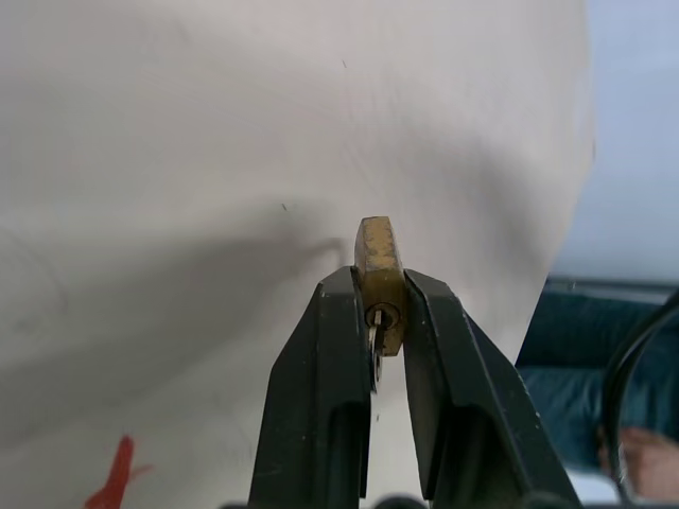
Camera-to-padlock near 380,278 range? [millimeters] Format: JSON -> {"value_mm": 90}
Camera-to-point at 283,364 range? [millimeters] Format: JSON -> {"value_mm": 68}
Camera-to-point at 247,153 range? [millimeters] Format: JSON -> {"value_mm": 101}
Camera-to-point at 50,185 range? [millimeters] Format: JSON -> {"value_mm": 69}
Camera-to-point at 354,268 range? [millimeters] Format: JSON -> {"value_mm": 104}
